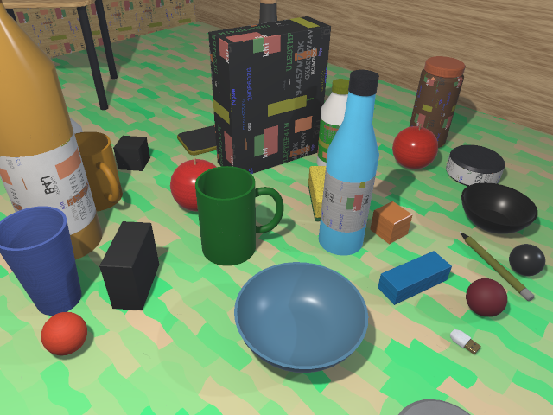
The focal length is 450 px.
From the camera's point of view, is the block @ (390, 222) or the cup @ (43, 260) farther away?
block

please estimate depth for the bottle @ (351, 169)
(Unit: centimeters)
50.5

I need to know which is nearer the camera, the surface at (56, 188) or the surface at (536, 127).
surface at (56, 188)

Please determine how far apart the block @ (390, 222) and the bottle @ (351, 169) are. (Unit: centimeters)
12.1

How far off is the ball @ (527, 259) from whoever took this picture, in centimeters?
54.0

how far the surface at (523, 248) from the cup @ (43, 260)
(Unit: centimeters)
54.3

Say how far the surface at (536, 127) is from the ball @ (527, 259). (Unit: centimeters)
45.0

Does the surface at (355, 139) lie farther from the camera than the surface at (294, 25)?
no

